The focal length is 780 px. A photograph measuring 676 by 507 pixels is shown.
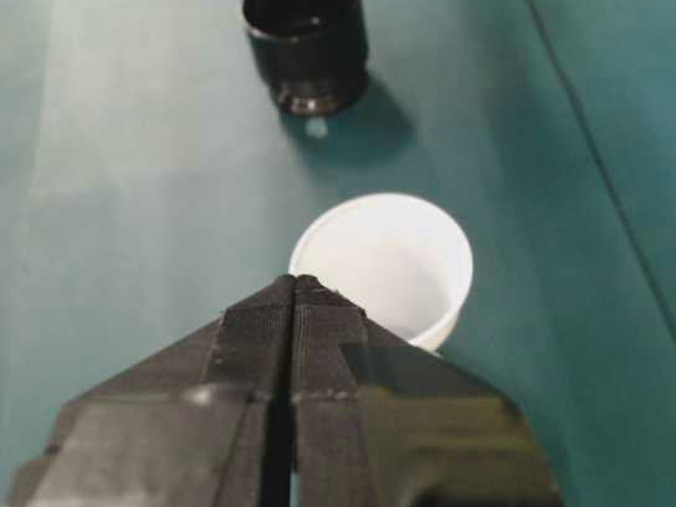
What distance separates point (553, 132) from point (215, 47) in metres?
0.244

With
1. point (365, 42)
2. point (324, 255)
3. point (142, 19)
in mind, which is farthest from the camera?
point (142, 19)

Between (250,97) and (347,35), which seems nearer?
(347,35)

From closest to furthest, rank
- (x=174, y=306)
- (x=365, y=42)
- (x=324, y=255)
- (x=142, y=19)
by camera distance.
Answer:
1. (x=324, y=255)
2. (x=174, y=306)
3. (x=365, y=42)
4. (x=142, y=19)

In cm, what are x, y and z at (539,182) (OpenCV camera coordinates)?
(11.3, -4.0, 43.8)

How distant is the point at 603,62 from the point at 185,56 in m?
0.281

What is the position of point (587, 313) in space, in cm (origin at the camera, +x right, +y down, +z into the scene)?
(12.3, 3.0, 38.2)

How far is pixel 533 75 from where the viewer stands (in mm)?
491

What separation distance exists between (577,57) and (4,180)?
1.231 feet

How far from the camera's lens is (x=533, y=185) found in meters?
0.437

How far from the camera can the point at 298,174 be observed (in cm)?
46.9

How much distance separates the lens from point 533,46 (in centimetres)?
50.7

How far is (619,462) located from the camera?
1.098 ft

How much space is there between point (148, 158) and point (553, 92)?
10.03 inches

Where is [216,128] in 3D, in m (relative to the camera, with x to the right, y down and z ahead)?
(-0.078, -0.080, 0.505)

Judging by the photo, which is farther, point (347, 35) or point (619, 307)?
point (347, 35)

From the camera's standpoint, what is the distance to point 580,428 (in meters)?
0.347

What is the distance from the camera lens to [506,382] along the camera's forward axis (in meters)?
0.366

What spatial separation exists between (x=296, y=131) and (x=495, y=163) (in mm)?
126

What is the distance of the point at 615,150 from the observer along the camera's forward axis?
1.455ft

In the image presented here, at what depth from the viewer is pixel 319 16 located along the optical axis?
0.516 meters

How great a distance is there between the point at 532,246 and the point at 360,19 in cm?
17.1

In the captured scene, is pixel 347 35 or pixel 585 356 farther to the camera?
pixel 347 35
